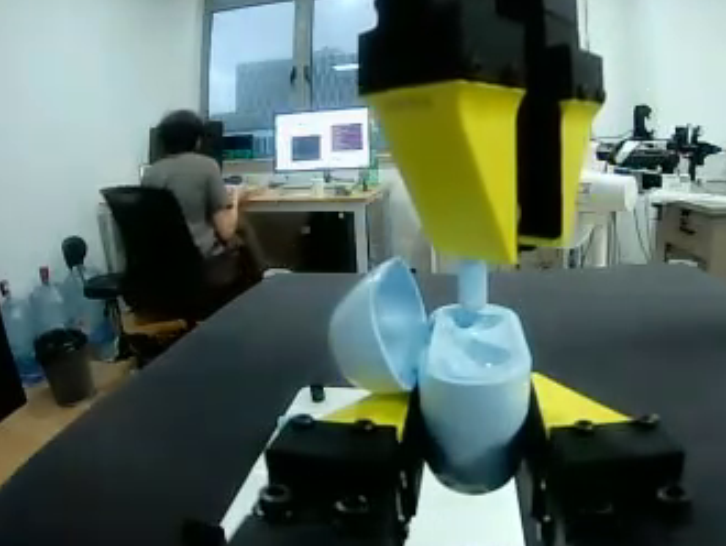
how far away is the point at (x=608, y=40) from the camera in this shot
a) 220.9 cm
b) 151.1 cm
a
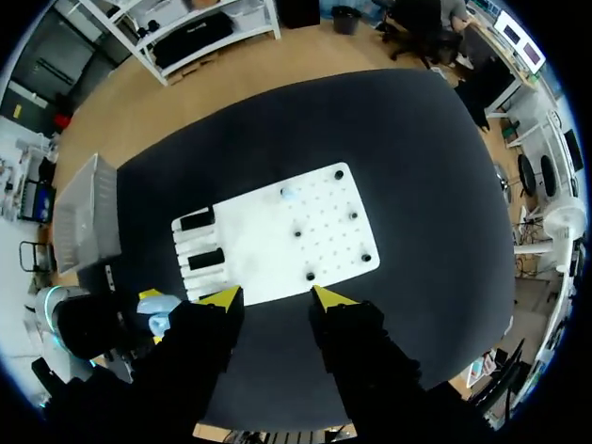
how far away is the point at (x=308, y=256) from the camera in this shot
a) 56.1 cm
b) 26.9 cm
b
